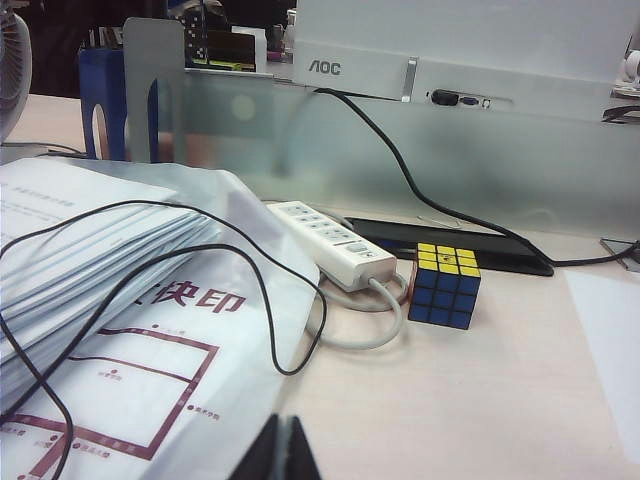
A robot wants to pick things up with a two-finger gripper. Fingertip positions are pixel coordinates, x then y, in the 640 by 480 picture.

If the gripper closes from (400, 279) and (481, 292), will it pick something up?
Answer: Yes

